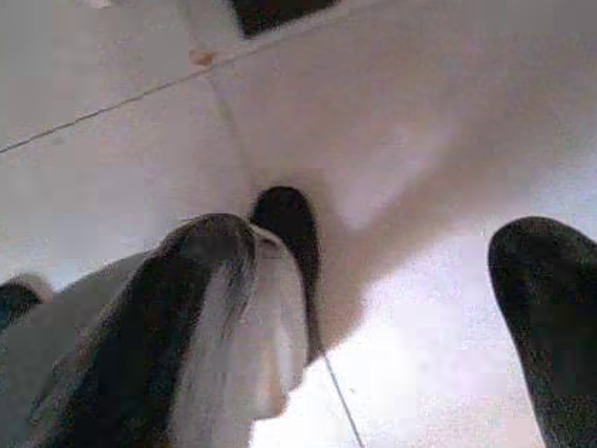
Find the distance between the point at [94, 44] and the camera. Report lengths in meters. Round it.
0.63
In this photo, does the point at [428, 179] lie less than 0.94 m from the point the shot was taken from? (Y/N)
Y.
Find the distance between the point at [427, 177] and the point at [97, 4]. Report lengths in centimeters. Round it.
41
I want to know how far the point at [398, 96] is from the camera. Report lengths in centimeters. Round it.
62
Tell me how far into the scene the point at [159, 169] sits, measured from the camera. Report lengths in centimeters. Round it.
63
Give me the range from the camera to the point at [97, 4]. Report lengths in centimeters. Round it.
62
